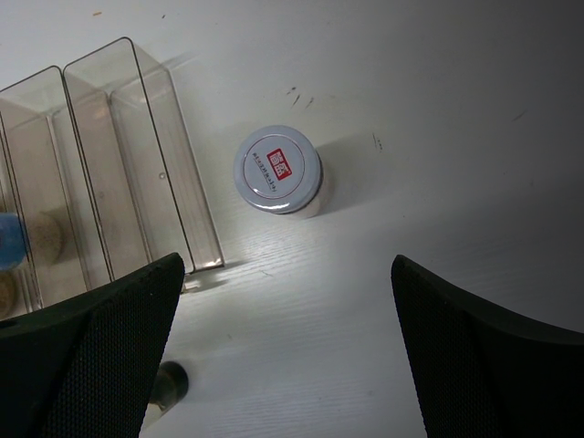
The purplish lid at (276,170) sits 248mm from the camera.
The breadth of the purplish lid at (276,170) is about 63mm.
